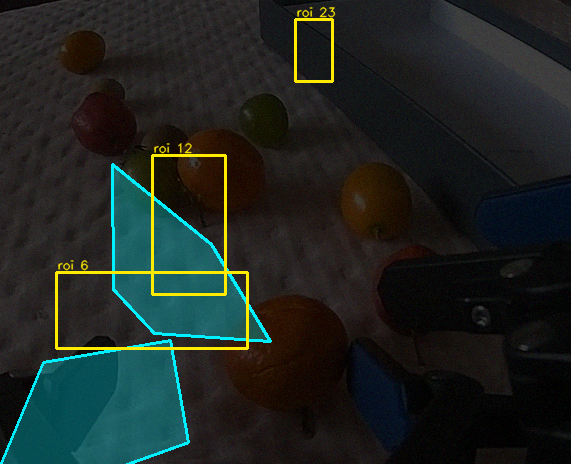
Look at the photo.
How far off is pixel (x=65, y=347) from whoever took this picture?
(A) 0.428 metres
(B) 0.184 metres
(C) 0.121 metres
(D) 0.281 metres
B
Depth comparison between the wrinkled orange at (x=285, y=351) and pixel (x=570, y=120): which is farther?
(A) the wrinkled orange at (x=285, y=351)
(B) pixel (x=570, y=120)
B
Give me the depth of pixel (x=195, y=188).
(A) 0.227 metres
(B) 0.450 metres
A
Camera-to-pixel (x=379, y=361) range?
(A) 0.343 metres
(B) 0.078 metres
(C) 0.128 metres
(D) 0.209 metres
C
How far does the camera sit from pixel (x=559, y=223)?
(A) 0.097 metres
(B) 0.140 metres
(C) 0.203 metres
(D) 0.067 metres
B
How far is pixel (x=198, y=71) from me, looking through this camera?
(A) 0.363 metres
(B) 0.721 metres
A
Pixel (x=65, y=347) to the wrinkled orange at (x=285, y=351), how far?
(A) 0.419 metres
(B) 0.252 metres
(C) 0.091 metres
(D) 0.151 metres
C
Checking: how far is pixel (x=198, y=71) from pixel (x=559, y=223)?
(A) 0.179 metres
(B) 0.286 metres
B
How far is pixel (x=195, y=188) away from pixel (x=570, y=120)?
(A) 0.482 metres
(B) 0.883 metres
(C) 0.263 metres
C
